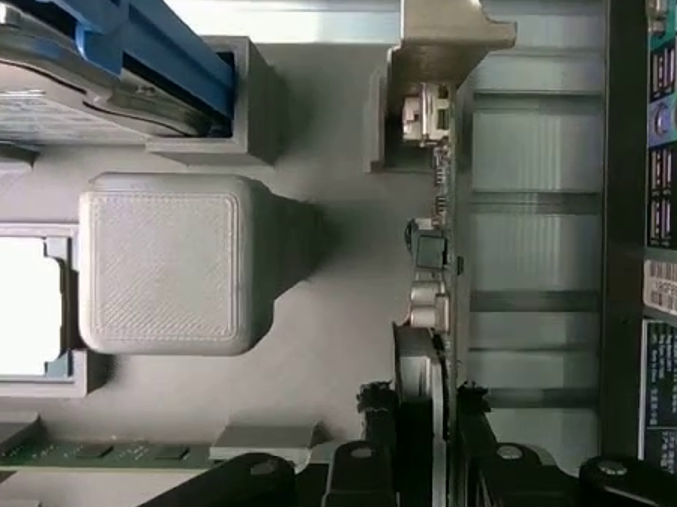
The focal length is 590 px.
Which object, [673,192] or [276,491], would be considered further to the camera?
[673,192]

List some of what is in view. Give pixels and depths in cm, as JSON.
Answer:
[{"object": "gpu", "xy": [428, 305], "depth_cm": 15.1}]

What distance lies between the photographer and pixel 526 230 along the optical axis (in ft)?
0.76

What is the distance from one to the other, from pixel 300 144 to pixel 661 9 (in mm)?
140

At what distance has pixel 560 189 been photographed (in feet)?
0.75

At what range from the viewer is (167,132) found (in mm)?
186

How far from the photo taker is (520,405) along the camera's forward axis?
237 millimetres

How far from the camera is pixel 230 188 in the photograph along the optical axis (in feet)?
0.31

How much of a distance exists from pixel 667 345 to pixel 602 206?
5.8cm

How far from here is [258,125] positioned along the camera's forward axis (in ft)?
0.67

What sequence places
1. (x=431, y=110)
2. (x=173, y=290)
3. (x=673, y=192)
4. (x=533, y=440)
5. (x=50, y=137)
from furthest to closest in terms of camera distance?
(x=533, y=440), (x=50, y=137), (x=673, y=192), (x=431, y=110), (x=173, y=290)

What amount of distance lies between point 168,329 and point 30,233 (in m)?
0.17

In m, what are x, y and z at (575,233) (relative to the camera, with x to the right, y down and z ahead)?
(0.095, -0.008, 0.230)

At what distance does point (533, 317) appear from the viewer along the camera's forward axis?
0.23 meters

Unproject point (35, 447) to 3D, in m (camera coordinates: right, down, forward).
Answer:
(-0.115, 0.074, 0.238)

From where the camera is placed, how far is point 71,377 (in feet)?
0.77

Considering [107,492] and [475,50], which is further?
[107,492]

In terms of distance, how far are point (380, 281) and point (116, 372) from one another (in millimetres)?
111
